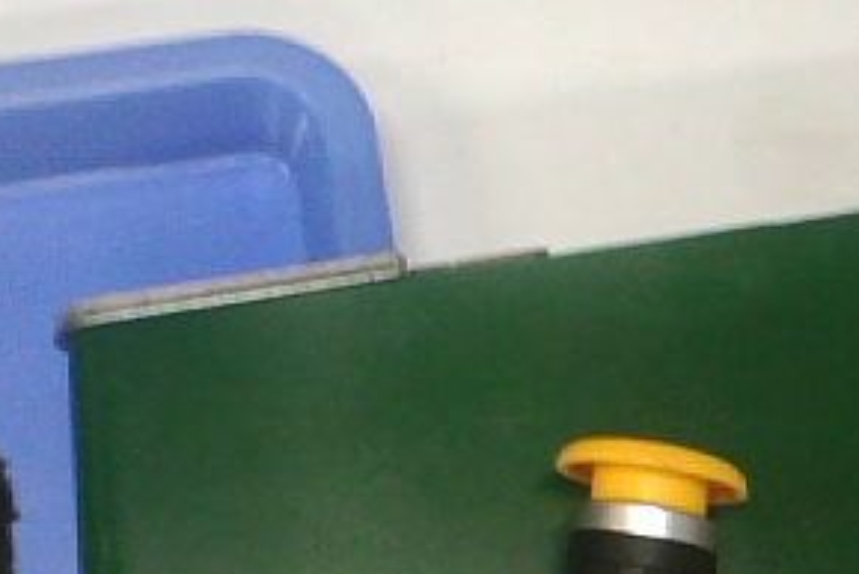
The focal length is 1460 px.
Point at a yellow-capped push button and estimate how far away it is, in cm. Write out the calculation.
Location: (631, 471)
Opposite edges: (556, 459), (747, 490)
Apparent size = sqrt((747 - 556)^2 + (490 - 459)^2) = 193 px
Real size ≈ 3.7 cm
Distance = focal length * real size / apparent size = 1460 * 3.7 / 193 = 28.0 cm
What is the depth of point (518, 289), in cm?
32.0
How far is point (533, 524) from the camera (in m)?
0.30
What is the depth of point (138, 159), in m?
0.40
